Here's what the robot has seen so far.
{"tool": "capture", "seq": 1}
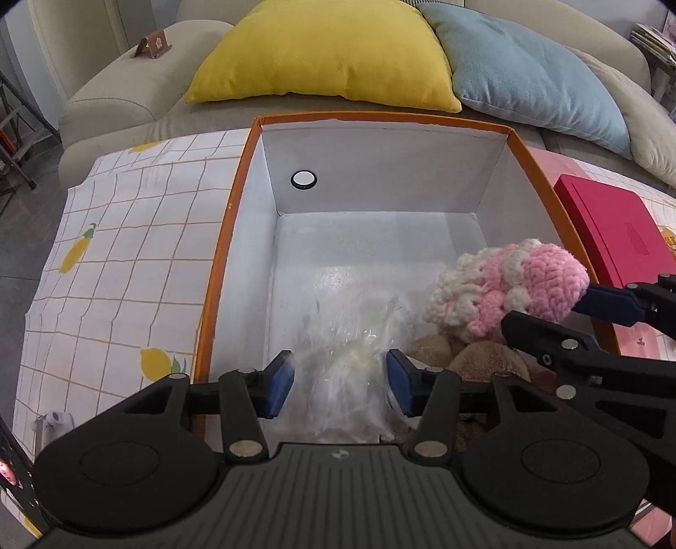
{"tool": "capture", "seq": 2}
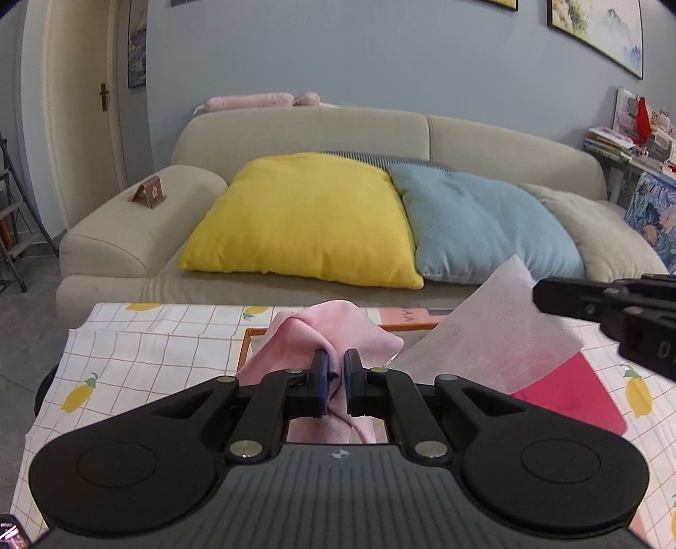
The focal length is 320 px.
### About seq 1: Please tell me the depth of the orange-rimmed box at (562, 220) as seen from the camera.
16.7 cm

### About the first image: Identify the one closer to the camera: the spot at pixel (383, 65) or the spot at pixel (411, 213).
the spot at pixel (411, 213)

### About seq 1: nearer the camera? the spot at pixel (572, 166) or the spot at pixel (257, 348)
the spot at pixel (257, 348)

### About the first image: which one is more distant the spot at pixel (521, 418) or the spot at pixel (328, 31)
the spot at pixel (328, 31)

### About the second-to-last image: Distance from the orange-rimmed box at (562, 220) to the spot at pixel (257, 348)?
22.7 cm

